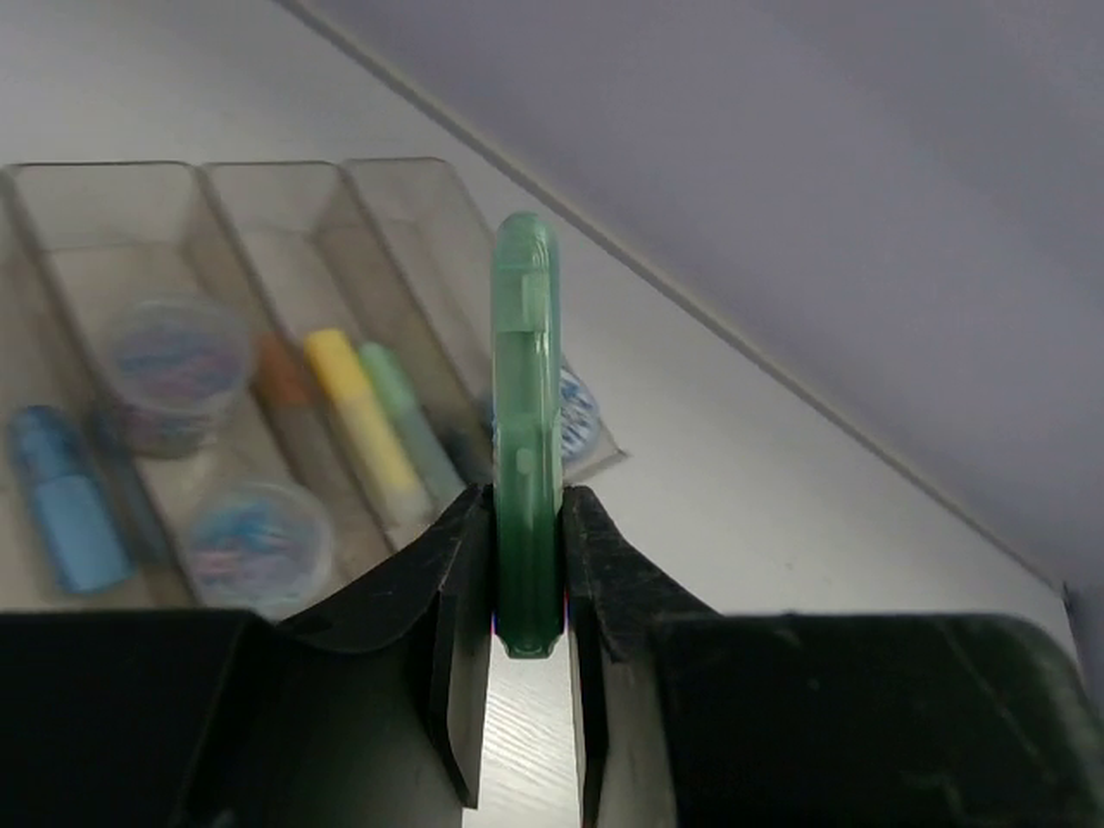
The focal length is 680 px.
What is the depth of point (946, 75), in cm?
46.1
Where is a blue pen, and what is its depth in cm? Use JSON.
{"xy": [66, 501], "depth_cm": 27.3}
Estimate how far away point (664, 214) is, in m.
0.59
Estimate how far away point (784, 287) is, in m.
0.62
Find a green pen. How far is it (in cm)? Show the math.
Position in the image: (526, 257)
Opposite edges: (493, 436), (559, 436)
Apparent size = 559 − 493 = 66 px
Physical size ≈ 1.2 cm
Distance from the camera = focal length × physical size / apparent size = 680 × 1.2 / 66 = 12.4 cm
